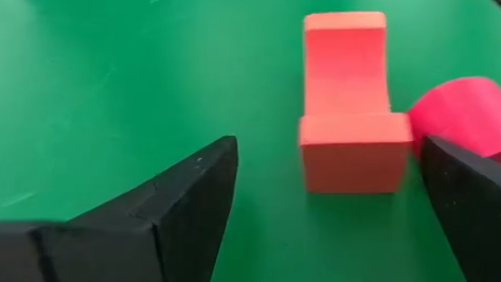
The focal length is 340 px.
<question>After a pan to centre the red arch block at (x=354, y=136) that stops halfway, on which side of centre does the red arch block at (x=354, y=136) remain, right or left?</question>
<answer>right</answer>
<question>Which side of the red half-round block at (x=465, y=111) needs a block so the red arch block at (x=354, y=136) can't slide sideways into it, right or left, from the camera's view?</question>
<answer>left</answer>
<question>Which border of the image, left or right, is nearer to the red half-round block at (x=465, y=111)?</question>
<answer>right</answer>
